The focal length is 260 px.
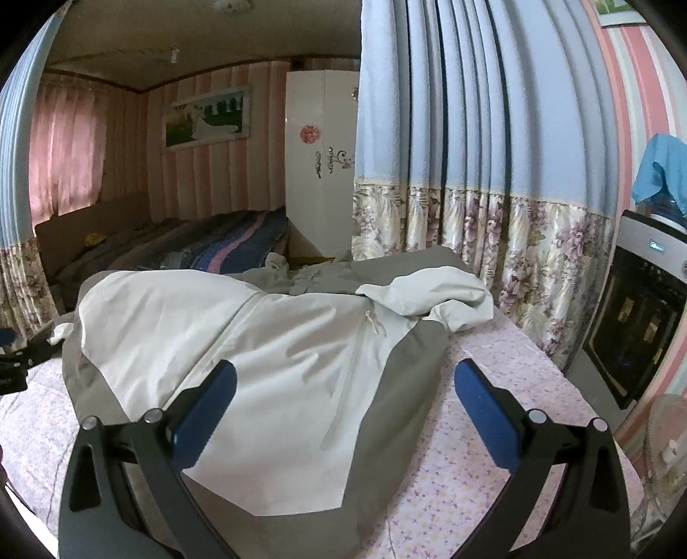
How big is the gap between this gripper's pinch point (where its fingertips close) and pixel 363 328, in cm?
25.8

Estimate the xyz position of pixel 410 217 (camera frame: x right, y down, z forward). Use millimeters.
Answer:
(169, -167, 647)

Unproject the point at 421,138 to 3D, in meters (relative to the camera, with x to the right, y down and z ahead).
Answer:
(0.188, -0.351, 0.556)

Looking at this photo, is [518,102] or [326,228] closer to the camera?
[518,102]

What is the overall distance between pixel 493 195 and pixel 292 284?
568 millimetres

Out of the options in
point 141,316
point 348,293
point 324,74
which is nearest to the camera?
point 141,316

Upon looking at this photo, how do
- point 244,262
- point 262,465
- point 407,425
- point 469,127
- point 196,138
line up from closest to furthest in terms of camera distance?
1. point 262,465
2. point 407,425
3. point 469,127
4. point 244,262
5. point 196,138

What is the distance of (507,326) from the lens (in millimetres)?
429

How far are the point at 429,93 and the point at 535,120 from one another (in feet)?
1.090

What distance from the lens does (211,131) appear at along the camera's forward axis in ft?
8.724

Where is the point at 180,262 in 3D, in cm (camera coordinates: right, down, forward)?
(-100.3, -12.4, 138.8)

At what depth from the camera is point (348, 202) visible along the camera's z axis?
2.655 meters

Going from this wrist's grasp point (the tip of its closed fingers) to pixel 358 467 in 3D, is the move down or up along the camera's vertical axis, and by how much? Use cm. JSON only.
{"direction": "down", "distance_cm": 11.5}

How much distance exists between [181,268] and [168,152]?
8.307 ft

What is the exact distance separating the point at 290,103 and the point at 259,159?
90.7cm

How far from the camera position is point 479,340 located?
0.395 m

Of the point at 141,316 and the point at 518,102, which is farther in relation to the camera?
the point at 518,102

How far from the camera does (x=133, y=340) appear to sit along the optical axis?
26.1 cm

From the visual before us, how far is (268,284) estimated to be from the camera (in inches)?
20.72

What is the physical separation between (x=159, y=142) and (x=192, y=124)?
55.5cm

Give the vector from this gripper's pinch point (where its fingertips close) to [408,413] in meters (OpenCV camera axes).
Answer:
(0.064, 0.096, 0.110)

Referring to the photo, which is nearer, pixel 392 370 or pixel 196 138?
pixel 392 370

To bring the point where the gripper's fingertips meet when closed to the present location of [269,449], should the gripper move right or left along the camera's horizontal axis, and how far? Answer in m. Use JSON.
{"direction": "left", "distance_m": 0.071}

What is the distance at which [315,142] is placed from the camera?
2.395m

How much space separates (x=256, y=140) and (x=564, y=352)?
347.7 centimetres

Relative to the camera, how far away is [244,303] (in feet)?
1.008

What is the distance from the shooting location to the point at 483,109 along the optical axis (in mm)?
523
